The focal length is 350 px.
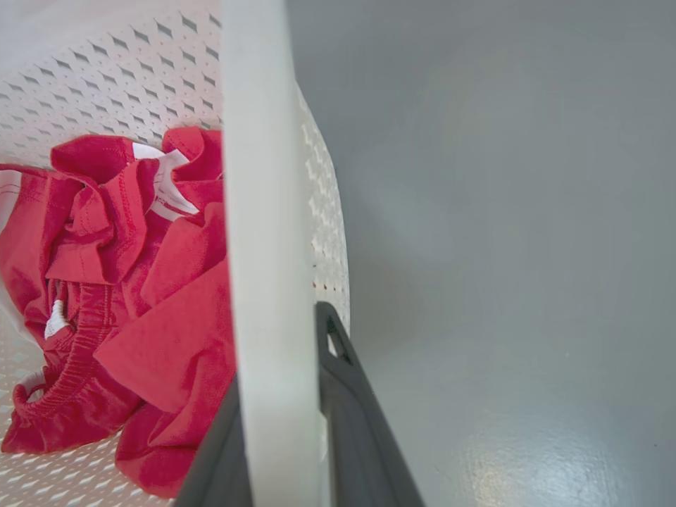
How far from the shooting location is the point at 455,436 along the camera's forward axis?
18.8cm

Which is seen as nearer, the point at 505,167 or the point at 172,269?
the point at 172,269

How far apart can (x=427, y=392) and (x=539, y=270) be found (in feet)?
0.28

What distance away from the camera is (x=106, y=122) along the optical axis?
187 mm

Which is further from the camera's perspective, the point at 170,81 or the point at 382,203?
the point at 382,203

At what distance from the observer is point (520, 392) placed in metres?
0.18

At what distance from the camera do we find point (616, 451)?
170 millimetres

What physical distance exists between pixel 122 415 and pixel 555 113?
304 millimetres

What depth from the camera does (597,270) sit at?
0.18m

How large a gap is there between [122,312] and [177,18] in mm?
170

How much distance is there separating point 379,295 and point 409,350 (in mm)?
34

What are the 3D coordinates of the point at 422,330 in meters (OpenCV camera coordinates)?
(0.046, 0.043, 0.197)

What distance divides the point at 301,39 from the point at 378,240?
0.461 ft

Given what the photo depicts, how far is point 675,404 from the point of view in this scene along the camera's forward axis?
16.7 cm

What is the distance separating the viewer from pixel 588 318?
17.7cm

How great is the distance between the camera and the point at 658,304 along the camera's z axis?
6.71 inches

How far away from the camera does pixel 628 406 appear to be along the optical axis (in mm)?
171

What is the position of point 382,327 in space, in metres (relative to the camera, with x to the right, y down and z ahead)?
(0.025, 0.043, 0.203)

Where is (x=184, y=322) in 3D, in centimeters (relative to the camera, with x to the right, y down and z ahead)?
(-6.7, 3.1, 14.5)

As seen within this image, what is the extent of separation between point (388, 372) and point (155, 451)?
0.427 ft
